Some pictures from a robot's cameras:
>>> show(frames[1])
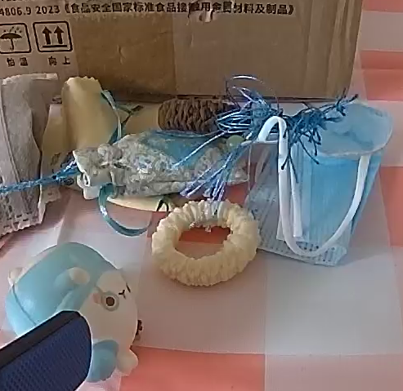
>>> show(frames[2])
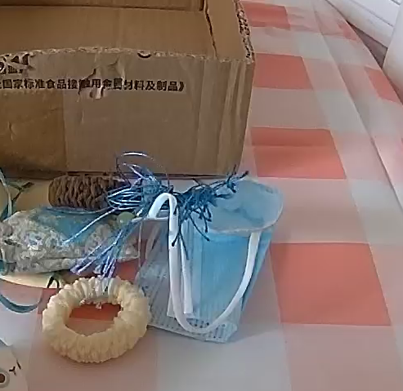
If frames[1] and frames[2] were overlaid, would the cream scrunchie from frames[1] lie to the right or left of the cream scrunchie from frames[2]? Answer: Right.
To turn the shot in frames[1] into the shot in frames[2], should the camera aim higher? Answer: Yes.
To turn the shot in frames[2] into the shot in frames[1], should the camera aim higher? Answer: No.
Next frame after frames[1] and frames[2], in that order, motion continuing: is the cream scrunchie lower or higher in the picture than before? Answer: Lower.
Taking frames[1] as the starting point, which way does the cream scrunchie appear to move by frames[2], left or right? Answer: Left.
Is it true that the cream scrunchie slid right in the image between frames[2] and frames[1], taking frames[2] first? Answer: Yes.
